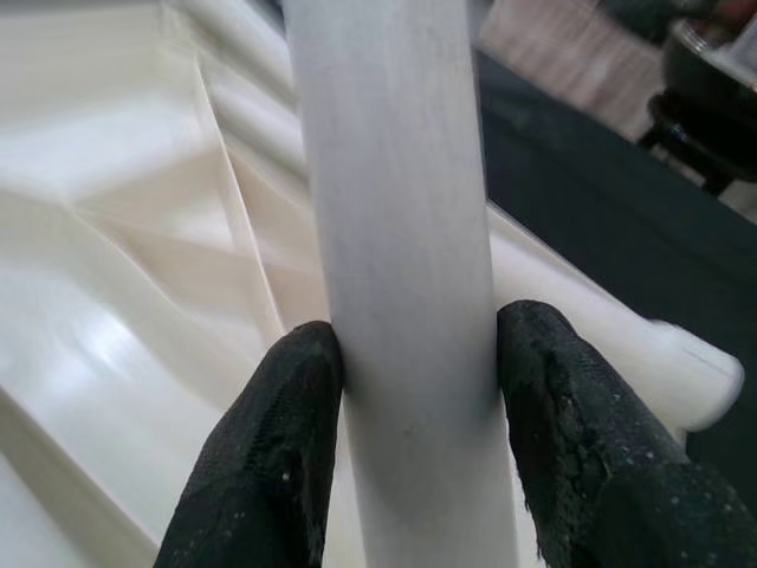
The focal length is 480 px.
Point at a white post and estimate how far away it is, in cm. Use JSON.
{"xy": [382, 68], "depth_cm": 7.9}
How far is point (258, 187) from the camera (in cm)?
26.2
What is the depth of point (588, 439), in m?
0.061
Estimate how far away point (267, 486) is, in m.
0.061
